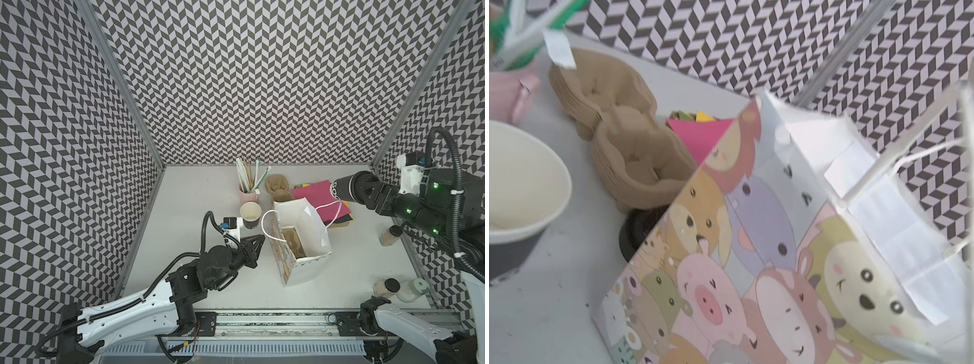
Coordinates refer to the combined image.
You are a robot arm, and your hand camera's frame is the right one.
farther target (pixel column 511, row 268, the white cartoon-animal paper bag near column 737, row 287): Pixel column 511, row 268.
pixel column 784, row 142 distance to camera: 0.147 m.
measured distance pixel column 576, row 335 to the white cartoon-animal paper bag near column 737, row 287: 0.204 m.
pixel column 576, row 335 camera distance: 0.303 m.
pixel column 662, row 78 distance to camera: 0.633 m.
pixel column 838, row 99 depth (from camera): 0.855 m.
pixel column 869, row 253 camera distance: 0.125 m.
